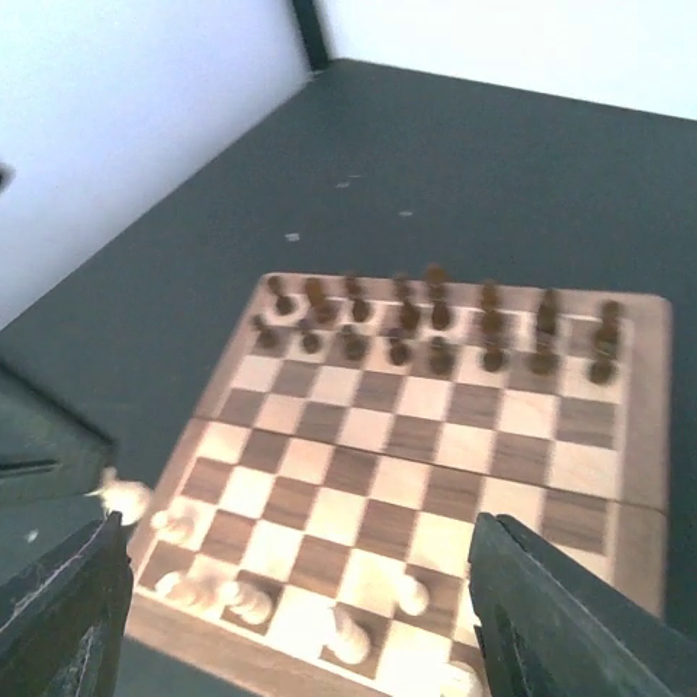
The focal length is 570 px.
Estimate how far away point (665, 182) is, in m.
0.434
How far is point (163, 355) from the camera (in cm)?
49.5
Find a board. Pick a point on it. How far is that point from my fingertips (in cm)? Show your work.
Where the fingertips would meet: pixel (299, 548), depth ~ 9.6 cm
Board: pixel (328, 475), depth ~ 34.7 cm
Forward = object depth - fingertip depth = 34.7 - 9.6 = 25.1 cm
Right of the fingertips ~ 2.5 cm
Down from the fingertips ~ 4.3 cm
Distance = sqrt(forward**2 + right**2 + down**2) = sqrt(25.1**2 + 2.5**2 + 4.3**2) = 25.6 cm
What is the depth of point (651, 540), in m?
0.271
